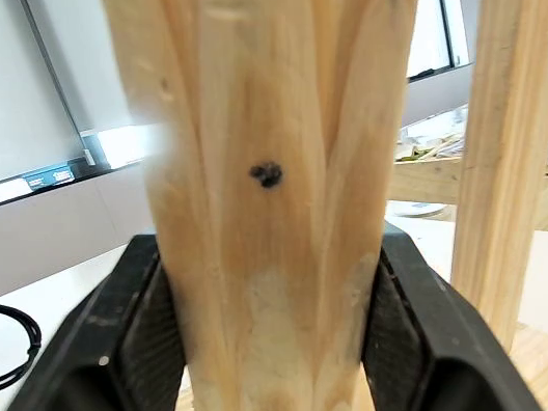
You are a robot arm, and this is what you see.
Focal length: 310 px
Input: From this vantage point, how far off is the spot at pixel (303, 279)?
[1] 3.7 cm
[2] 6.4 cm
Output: 2
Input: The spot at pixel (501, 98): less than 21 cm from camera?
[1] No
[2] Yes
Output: 2
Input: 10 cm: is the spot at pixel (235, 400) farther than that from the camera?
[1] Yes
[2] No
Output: 2
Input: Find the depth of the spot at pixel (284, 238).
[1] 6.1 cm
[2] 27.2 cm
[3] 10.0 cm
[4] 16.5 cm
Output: 1
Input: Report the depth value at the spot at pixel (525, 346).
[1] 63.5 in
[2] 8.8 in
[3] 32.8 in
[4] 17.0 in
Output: 2
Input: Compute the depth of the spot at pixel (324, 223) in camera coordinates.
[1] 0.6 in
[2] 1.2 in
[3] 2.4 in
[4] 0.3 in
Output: 3
